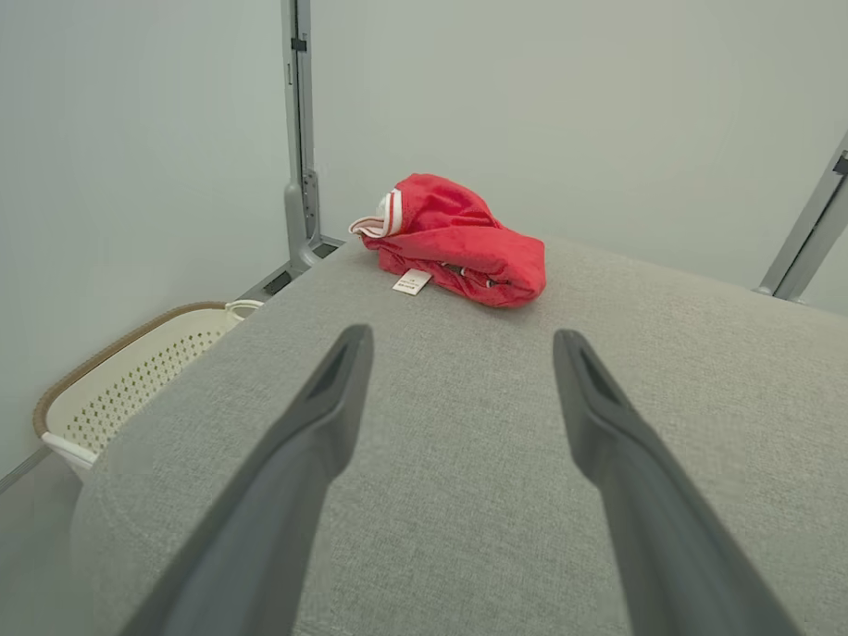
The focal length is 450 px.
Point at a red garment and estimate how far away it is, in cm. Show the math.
Position in the image: (434, 232)
Edges: (378, 211), (544, 268)
Size in pixels = sqrt((544 - 378)**2 + (268 - 211)**2) = 176 px
Real size ~ 16.2 cm
Distance = focal length * real size / size in pixels = 450 * 16.2 / 176 = 41.4 cm
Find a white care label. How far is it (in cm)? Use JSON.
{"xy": [414, 279], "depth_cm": 42.8}
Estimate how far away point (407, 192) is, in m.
0.43
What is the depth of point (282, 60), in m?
0.78
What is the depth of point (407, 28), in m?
0.81
